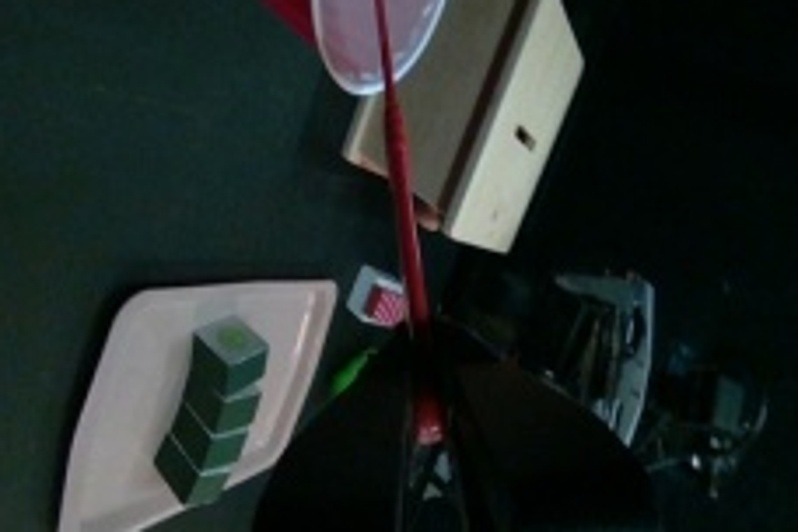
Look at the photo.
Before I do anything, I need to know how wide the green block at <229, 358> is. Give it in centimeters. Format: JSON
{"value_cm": 4.6}

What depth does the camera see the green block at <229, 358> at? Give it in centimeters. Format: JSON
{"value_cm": 36.1}

